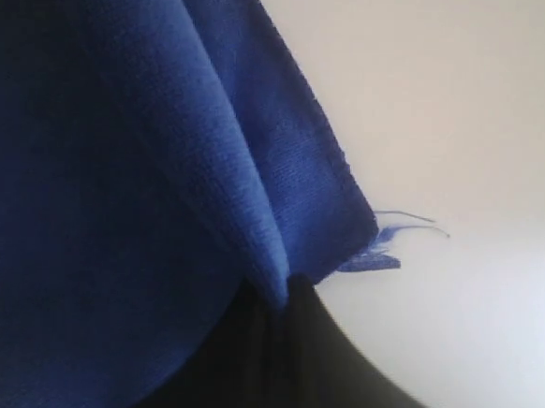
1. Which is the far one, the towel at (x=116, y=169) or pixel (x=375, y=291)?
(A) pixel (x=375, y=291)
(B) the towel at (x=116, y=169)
A
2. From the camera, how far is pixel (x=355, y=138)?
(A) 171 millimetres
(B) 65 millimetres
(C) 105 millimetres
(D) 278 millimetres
A
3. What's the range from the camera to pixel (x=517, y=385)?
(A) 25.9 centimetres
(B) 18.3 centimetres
B
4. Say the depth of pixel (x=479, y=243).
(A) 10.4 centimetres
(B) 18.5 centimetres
B
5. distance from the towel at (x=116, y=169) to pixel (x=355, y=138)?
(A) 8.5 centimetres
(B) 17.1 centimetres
A
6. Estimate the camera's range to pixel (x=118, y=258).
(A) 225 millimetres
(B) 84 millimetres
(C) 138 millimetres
C
